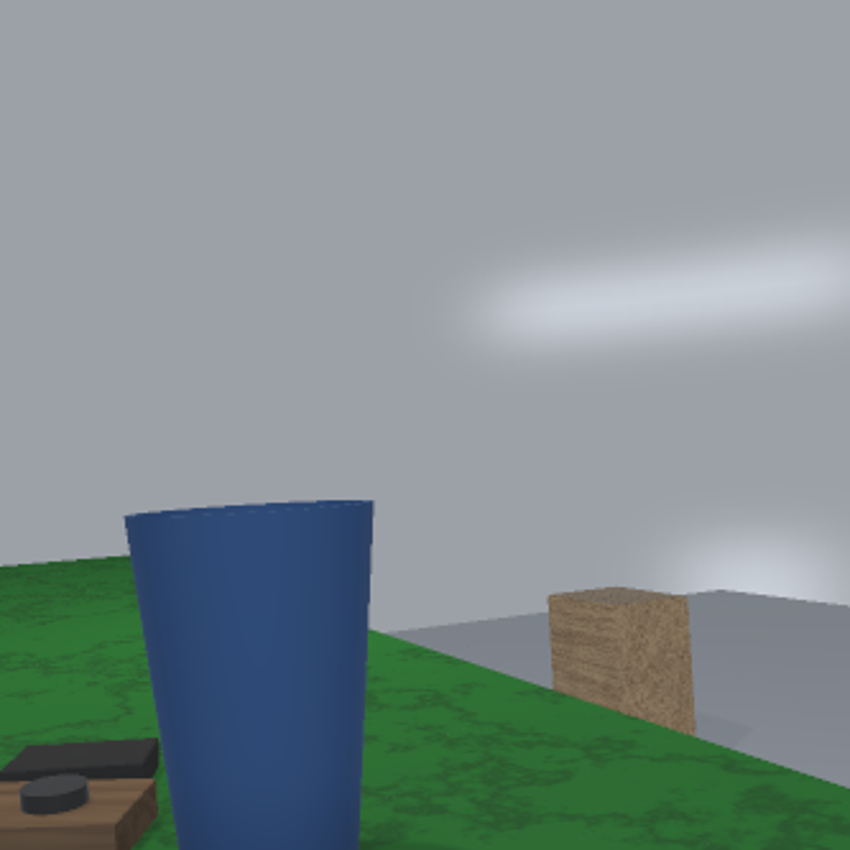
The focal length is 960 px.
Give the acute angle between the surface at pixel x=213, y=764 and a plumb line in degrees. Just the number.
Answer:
6
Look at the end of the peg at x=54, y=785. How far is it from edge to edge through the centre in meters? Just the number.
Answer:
0.023
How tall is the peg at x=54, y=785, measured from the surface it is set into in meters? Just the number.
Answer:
0.006
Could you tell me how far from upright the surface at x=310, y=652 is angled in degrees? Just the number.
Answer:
6
